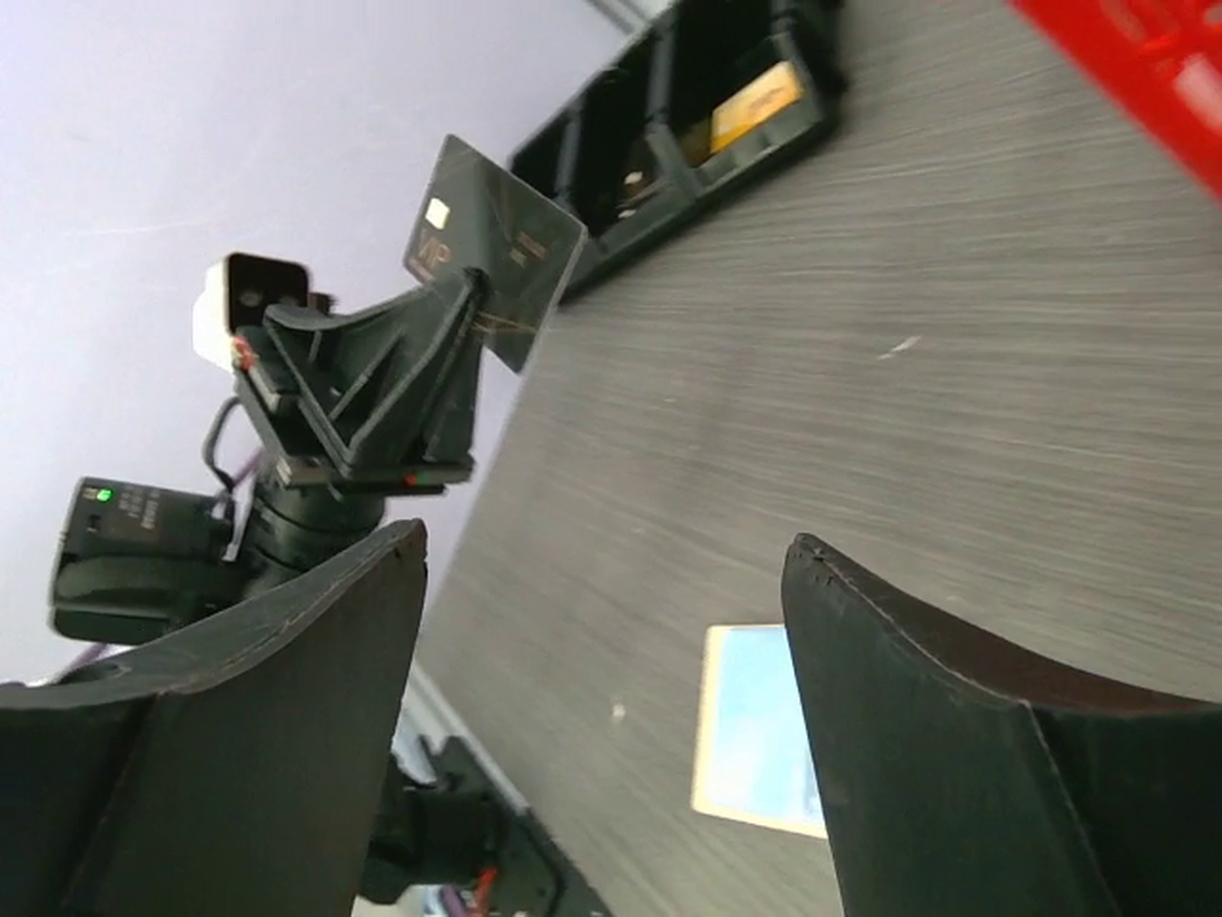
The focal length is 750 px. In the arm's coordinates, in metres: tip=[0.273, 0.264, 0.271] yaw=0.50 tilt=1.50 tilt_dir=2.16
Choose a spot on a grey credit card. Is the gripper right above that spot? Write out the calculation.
Grey credit card: pixel (485, 220)
Spot straight below the gripper: (1101, 739)
Gap right in the image: about -0.053 m
Gap up in the image: about 0.142 m
Image right, in the arm's axes = (cos(yaw), sin(yaw)) = (cos(0.50), sin(0.50)) = (0.878, 0.479)
Image up, in the arm's axes = (-sin(yaw), cos(yaw)) = (-0.479, 0.878)
Move = gap right * image right + gap up * image up = -0.053 * (0.878, 0.479) + 0.142 * (-0.479, 0.878) = (-0.115, 0.099) m
Goal = tip + move = (0.273, 0.264) + (-0.115, 0.099) = (0.158, 0.363) m
Length of the move = sqrt((-0.115)^2 + 0.099^2) = 0.152 m
Lined up (within 0.02 m)? 0.152 >= 0.02, so no
